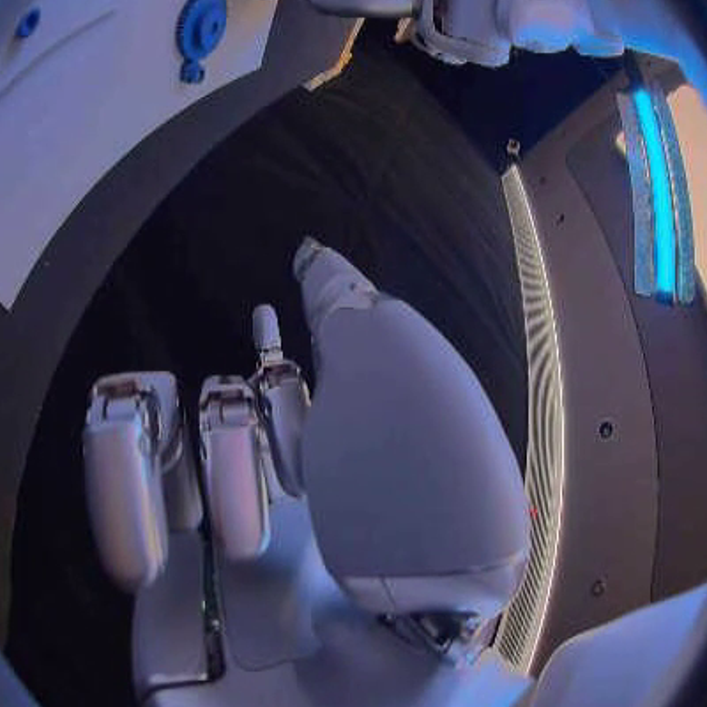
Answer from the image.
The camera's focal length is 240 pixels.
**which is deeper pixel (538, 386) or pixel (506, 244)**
Pixel (506, 244), by depth.

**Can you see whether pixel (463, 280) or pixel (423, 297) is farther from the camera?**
Pixel (463, 280), it's more distant.

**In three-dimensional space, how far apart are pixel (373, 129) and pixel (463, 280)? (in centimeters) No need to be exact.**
~83 centimeters

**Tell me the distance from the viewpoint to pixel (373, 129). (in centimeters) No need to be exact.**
Close to 112 centimeters.

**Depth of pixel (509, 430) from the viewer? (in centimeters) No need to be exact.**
I'd estimate 104 centimeters.

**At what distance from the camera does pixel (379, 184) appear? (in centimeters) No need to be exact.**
It's 98 centimeters away.

